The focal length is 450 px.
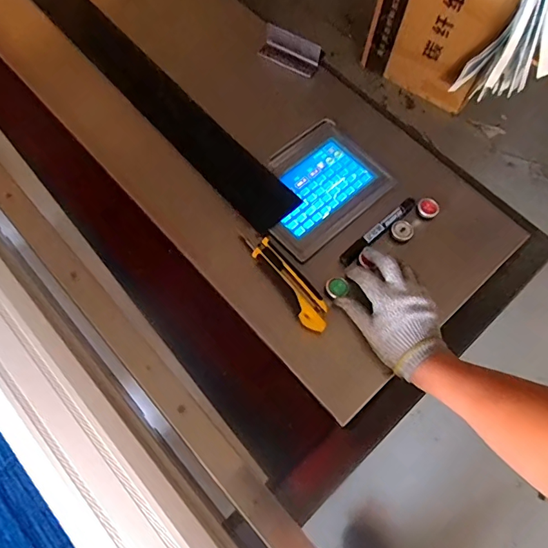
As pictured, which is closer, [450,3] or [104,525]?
[104,525]

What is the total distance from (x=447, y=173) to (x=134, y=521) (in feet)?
1.868

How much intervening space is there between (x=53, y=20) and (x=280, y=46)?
36.3cm

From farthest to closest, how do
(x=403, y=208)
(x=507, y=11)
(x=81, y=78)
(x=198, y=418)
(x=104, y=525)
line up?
(x=507, y=11) > (x=81, y=78) > (x=403, y=208) > (x=198, y=418) > (x=104, y=525)

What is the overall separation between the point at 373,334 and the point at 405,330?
3.6cm

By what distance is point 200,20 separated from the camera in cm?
80.7

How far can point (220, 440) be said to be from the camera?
0.400m

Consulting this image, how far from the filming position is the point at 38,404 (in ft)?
1.254

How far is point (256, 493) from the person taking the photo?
15.06 inches

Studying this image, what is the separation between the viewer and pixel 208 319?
55.3 cm

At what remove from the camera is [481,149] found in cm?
164.4

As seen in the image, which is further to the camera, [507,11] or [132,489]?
[507,11]

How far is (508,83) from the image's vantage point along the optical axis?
4.582 ft

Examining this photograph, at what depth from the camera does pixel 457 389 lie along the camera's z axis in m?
0.429

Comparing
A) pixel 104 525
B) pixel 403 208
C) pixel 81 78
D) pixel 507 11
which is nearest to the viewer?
pixel 104 525

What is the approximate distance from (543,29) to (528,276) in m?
0.891

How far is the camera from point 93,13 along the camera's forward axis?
2.358 feet

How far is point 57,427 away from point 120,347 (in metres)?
0.085

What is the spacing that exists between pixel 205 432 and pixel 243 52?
25.98 inches

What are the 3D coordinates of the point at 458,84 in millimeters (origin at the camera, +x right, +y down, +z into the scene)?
(606, -625, 1480)

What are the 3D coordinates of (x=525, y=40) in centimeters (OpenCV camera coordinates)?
(67.3, -62.5, 120.2)

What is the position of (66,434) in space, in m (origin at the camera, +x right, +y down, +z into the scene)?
(-0.173, 0.133, 0.373)

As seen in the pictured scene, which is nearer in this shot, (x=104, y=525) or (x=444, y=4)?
(x=104, y=525)
